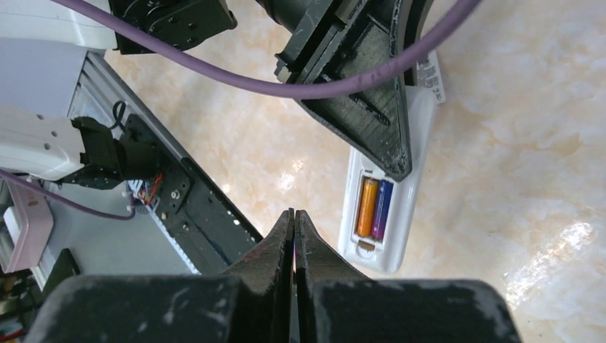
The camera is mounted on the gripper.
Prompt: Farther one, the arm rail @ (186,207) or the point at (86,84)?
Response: point at (86,84)

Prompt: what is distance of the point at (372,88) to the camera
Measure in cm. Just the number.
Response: 17.8

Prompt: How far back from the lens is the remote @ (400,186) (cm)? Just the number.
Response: 19.7

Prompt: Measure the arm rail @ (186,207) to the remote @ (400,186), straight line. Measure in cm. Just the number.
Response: 37.7

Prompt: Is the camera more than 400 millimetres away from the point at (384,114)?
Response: No

